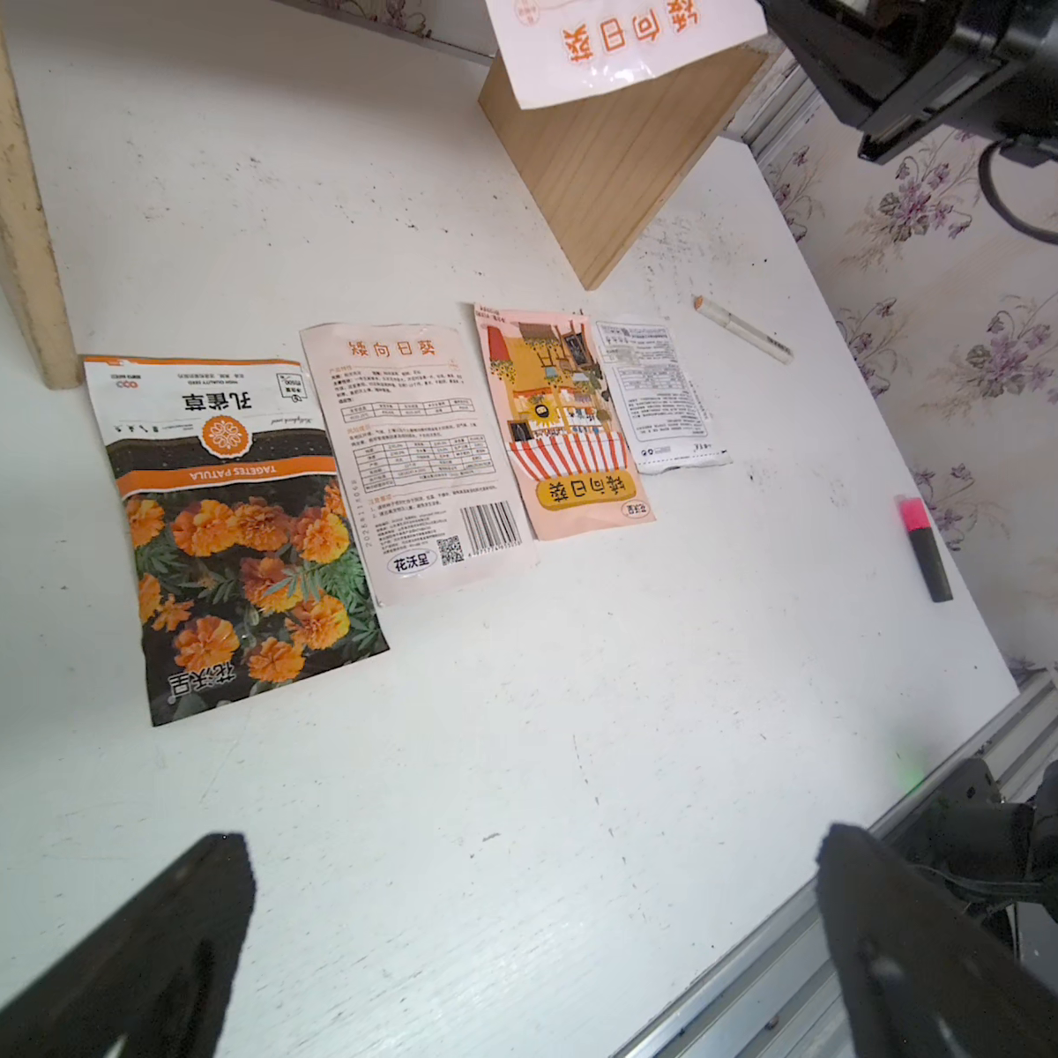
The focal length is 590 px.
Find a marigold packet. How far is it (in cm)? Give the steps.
Position in the image: (256, 604)
Opposite edges: (208, 360), (270, 689)
Span in pixels = √((270 − 208)² + (689 − 360)²) = 335 px
Physical span ≈ 17.4 cm
Distance from the camera = focal length × physical span / span in pixels = 590 × 17.4 / 335 = 30.6 cm
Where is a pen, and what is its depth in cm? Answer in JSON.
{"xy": [708, 306], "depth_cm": 59.5}
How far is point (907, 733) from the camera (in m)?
0.521
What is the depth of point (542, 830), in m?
0.333
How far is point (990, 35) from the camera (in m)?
0.201
